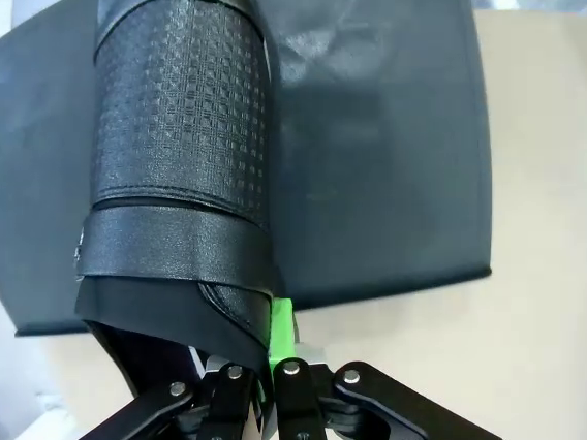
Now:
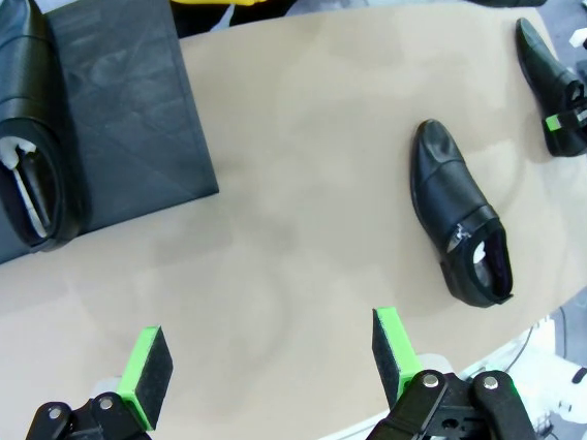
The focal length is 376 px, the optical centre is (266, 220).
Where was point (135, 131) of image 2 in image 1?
[393, 166]
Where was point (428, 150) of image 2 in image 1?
out of view
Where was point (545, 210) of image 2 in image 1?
out of view
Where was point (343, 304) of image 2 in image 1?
[549, 390]
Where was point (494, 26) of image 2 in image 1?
out of view
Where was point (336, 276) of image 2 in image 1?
[554, 360]
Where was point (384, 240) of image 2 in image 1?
out of view
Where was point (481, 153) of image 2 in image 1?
out of view
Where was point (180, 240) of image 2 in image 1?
[399, 306]
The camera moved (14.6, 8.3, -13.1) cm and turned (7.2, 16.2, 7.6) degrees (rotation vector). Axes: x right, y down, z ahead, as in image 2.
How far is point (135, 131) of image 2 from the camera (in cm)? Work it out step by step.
Match in image 1: (393, 166)
Lens distortion: too large to triangulate
Depth by eye ≈ 36.9 cm
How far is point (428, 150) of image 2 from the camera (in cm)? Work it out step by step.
Match in image 1: out of view, so can't triangulate
Depth by eye ≈ 47.3 cm
